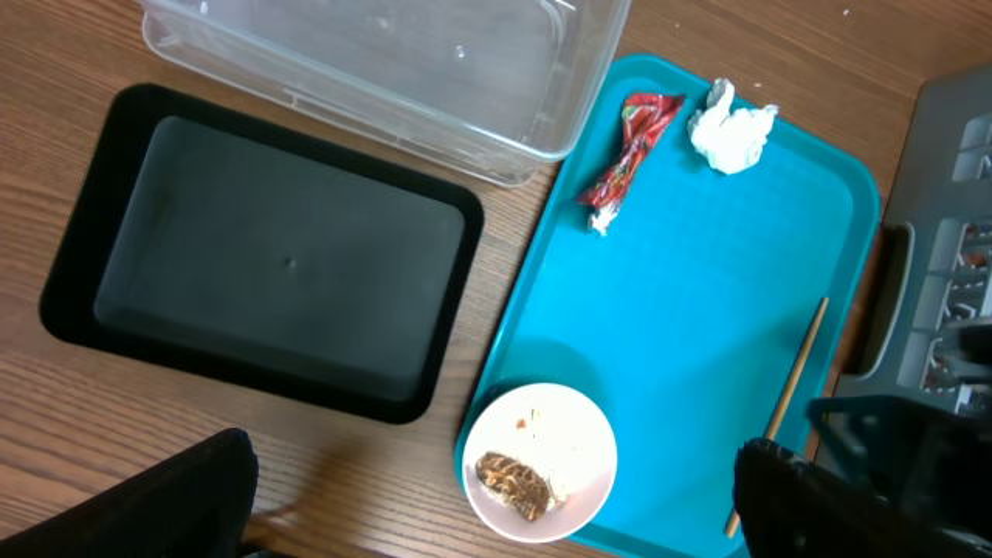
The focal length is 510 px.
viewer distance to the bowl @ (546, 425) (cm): 41.2
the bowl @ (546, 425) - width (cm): 12.4
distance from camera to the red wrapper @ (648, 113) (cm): 42.4
